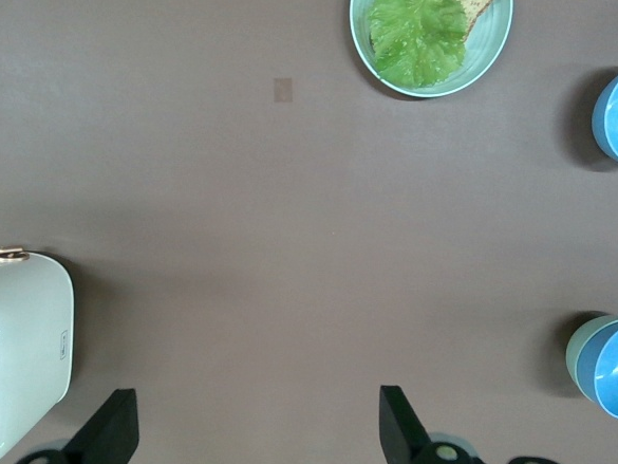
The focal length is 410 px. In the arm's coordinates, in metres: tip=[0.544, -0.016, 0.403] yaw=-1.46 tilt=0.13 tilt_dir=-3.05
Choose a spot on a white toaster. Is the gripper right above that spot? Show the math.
White toaster: at (10, 303)
Spot straight below the gripper: (279, 221)
Gap right in the picture ≈ -0.300 m
Gap up in the picture ≈ -0.064 m
Picture right, in the arm's axes = (cos(yaw), sin(yaw)) = (cos(-1.46), sin(-1.46)) = (0.111, -0.994)
Picture up, in the arm's axes = (-sin(yaw), cos(yaw)) = (0.994, 0.111)
Move = gap right × picture right + gap up × picture up = -0.300 × (0.111, -0.994) + (-0.064) × (0.994, 0.111) = (-0.097, 0.291) m
New position = tip + move = (0.544, -0.016) + (-0.097, 0.291) = (0.447, 0.275) m
Length of the move = √((-0.097)² + 0.291²) = 0.307 m
Lined up (within 0.02 m)? 0.307 ≥ 0.02, so no
